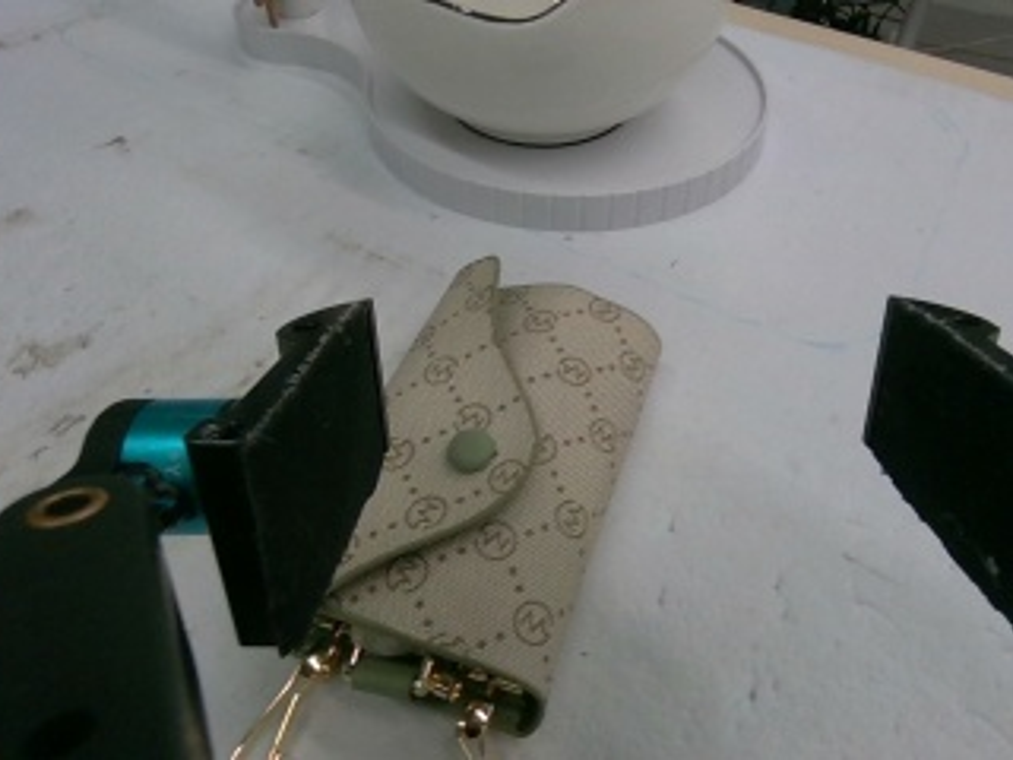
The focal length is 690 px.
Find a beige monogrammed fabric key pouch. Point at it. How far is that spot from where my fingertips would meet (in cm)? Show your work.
Where the fingertips would meet: pixel (626, 419), depth ≈ 11.2 cm
Beige monogrammed fabric key pouch: pixel (523, 372), depth ≈ 17.0 cm
Forward = object depth - fingertip depth = 17.0 - 11.2 = 5.8 cm
Right of the fingertips ≈ -2.1 cm
Down from the fingertips ≈ -0.8 cm
Straight-line distance = √(forward² + right² + down²) = √(5.8² + (-2.1)² + (-0.8)²) = 6.2 cm
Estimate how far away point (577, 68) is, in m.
0.209
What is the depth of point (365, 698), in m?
0.145
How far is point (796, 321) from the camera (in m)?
0.222
